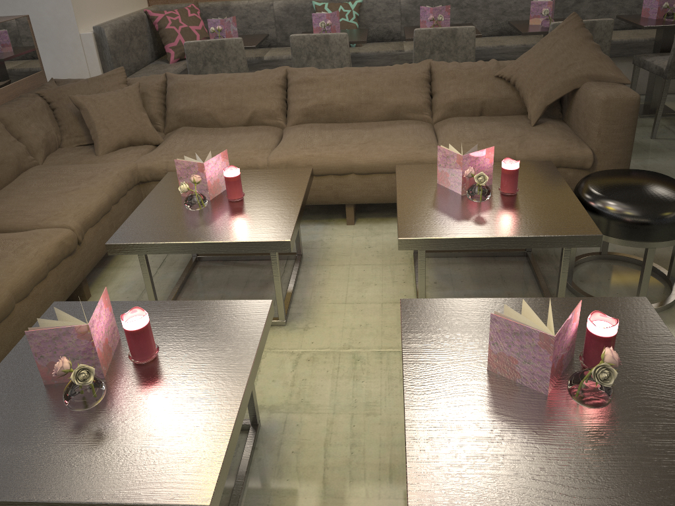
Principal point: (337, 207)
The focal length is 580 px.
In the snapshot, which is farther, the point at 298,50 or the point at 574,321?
the point at 298,50

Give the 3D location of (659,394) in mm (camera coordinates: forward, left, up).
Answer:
(1246, -688, -402)

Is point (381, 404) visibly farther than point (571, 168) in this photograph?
No

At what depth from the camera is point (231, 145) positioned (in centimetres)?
293

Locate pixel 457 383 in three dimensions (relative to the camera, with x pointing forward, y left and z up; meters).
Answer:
(1.31, -0.27, -0.40)

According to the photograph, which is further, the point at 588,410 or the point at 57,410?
the point at 57,410

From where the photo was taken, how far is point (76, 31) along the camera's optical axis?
13.0ft

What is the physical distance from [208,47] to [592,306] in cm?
294

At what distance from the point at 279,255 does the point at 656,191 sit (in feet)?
5.06

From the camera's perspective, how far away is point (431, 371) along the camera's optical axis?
4.44 ft

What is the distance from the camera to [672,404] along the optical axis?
1.22 m

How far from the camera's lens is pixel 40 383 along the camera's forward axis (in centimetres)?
140

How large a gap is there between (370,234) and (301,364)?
961mm

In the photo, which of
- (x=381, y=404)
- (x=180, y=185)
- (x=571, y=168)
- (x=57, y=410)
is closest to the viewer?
(x=57, y=410)

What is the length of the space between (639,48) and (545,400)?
3.99m

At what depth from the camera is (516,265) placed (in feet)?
8.21

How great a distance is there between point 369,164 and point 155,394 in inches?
64.2

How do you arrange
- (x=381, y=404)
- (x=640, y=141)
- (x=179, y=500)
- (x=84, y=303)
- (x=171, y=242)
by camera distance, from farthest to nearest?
(x=640, y=141)
(x=171, y=242)
(x=381, y=404)
(x=84, y=303)
(x=179, y=500)

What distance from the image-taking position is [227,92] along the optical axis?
3164mm

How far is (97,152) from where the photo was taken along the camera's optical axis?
2.92 m

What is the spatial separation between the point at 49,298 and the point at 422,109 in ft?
6.50

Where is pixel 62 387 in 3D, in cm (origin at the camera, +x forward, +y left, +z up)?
(138, 65, -43)

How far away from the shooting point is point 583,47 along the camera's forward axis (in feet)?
9.07
